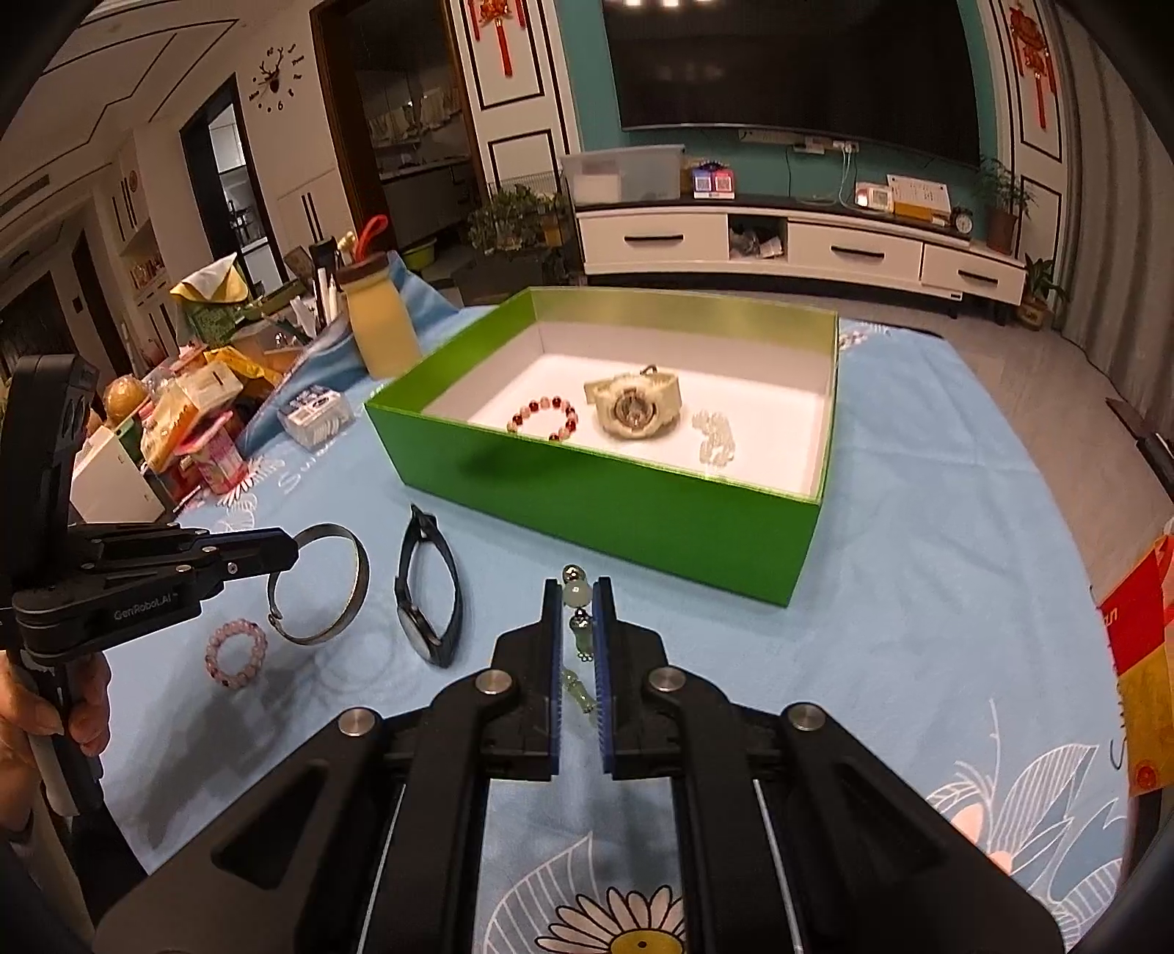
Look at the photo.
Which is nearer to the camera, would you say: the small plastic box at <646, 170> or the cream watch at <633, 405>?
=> cream watch
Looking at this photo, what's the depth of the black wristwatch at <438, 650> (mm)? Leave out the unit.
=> 195
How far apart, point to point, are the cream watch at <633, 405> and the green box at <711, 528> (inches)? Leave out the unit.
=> 5.3
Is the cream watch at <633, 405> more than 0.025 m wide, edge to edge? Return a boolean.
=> true
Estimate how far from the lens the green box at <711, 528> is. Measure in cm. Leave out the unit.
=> 19.0
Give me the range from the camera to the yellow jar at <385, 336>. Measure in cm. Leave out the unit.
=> 45.4
